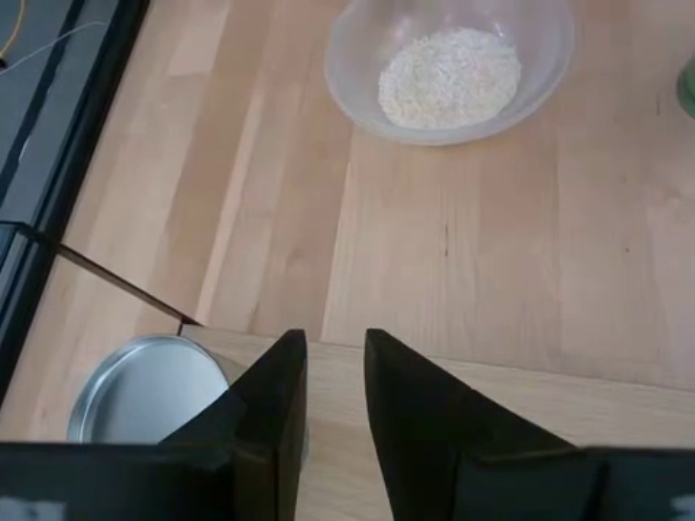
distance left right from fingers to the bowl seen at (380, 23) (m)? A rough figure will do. From here, 0.06 m right.
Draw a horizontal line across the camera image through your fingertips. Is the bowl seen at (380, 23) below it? No.
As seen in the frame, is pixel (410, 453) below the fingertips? Yes.
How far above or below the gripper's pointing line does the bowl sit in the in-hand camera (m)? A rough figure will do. Just 0.11 m up.
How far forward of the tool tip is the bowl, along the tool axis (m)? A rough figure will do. About 0.30 m along the axis.
